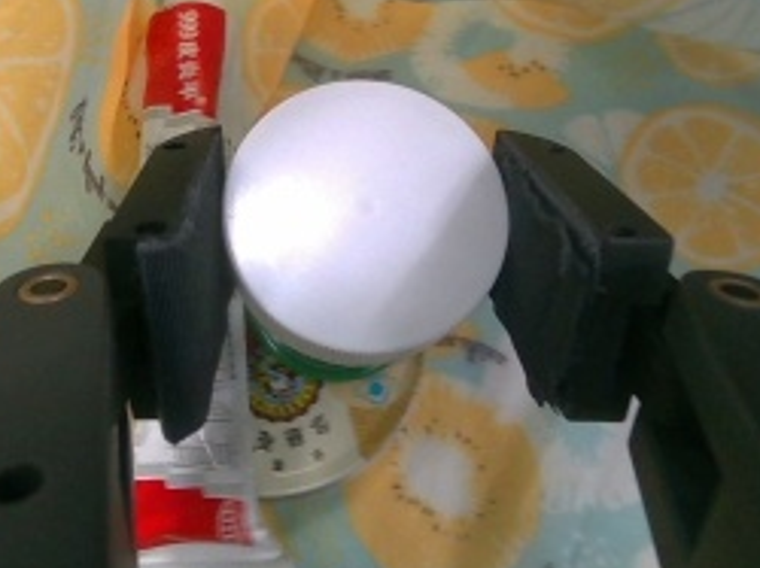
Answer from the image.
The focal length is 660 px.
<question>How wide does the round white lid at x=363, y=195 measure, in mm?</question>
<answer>43mm</answer>
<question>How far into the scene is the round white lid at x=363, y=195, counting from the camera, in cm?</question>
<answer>9.8cm</answer>
